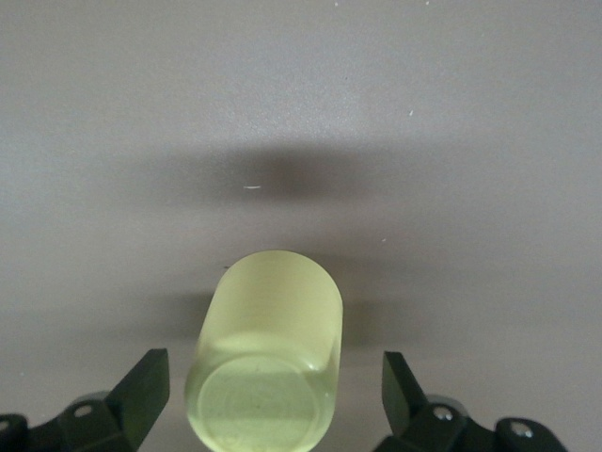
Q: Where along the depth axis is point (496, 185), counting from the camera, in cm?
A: 20 centimeters
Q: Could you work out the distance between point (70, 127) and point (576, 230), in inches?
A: 11 inches
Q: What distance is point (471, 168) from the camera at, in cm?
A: 20 centimeters
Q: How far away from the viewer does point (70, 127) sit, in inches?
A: 8 inches
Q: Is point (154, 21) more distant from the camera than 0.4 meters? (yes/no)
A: no
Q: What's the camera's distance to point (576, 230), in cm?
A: 20 centimeters
